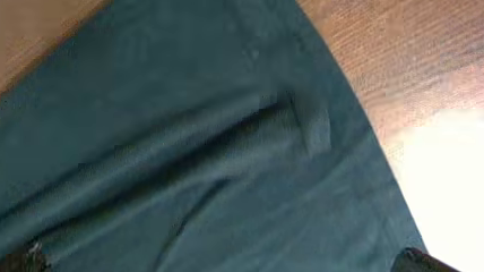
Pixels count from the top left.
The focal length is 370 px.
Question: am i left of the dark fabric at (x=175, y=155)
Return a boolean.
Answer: false

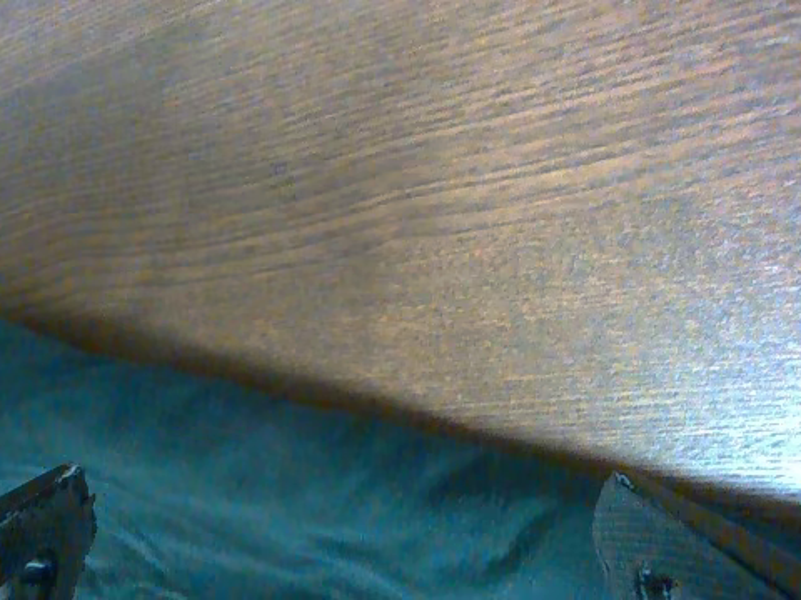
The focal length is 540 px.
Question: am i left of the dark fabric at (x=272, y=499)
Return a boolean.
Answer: false

